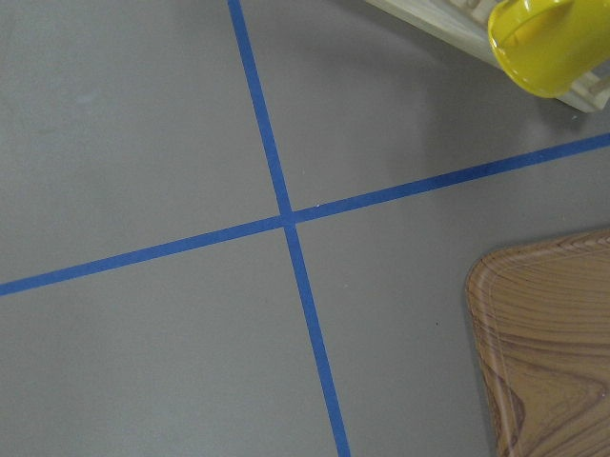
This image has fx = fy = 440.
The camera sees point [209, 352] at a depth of 36.8 centimetres.
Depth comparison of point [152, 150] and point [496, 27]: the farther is point [152, 150].
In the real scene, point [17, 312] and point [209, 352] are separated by 17.2 centimetres, point to point.
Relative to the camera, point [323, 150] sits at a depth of 36.1 centimetres.
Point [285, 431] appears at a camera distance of 36.4 centimetres.
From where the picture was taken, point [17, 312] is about 38.0 centimetres away.
